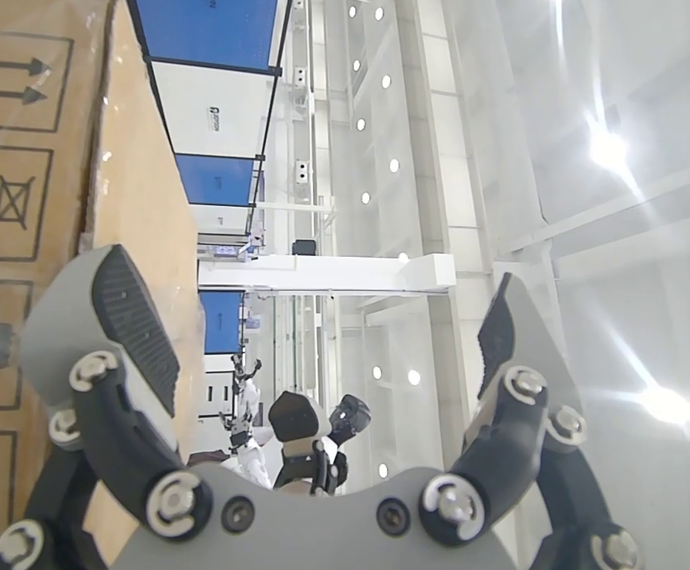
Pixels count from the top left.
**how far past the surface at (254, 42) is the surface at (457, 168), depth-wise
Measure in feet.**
about 7.8 feet

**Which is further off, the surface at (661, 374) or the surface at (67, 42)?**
the surface at (661, 374)

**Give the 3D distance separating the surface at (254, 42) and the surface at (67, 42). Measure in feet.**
about 9.4 feet

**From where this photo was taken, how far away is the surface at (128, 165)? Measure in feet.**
about 0.5 feet

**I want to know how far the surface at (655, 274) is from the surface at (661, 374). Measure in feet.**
about 2.6 feet

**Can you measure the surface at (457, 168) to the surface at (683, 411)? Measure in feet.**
about 10.9 feet

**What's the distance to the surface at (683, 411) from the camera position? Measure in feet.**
about 9.3 feet

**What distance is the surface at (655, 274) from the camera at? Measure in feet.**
about 9.9 feet

